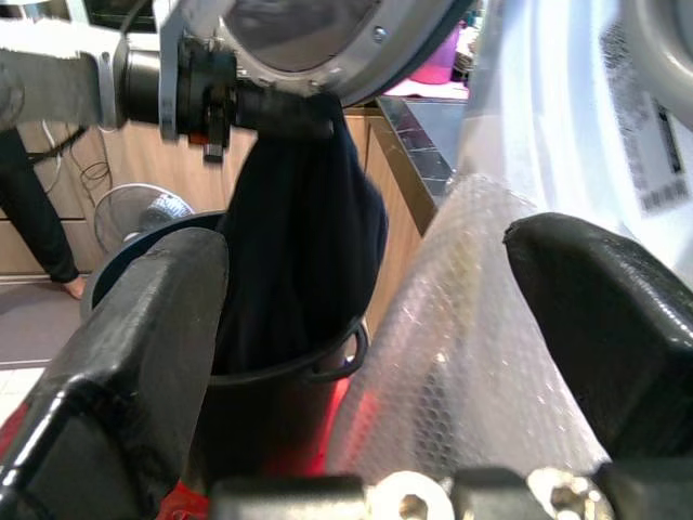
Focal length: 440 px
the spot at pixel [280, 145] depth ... 35 cm
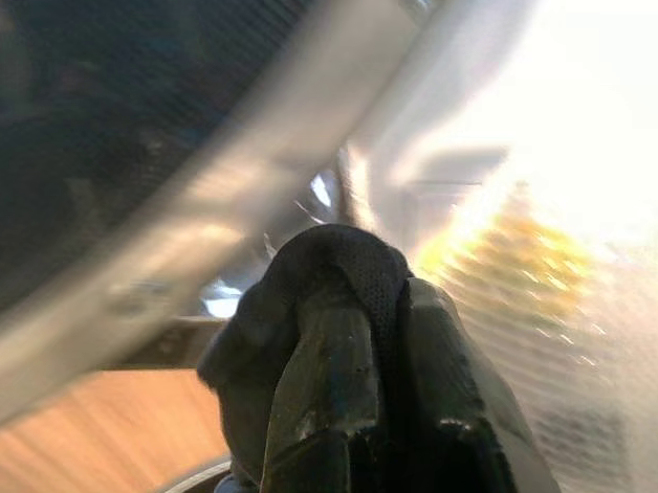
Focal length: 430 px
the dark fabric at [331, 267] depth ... 9 cm
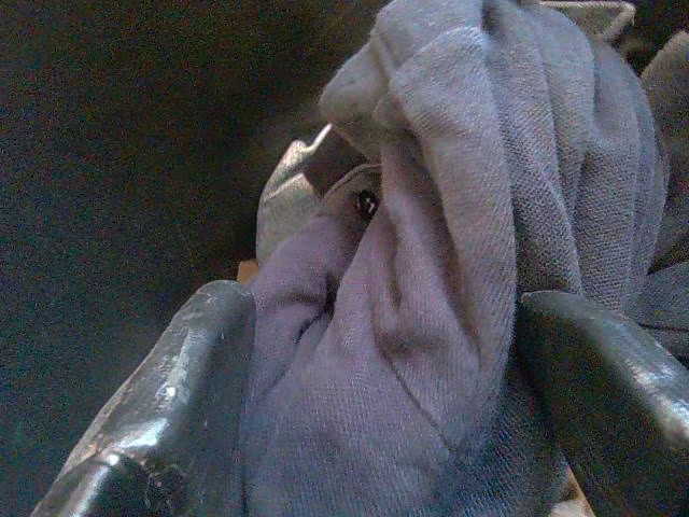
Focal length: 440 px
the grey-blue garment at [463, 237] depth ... 9 cm
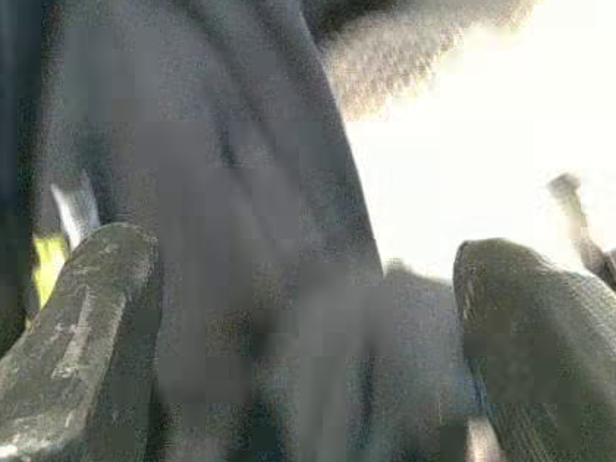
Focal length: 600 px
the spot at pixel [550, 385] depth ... 7 cm
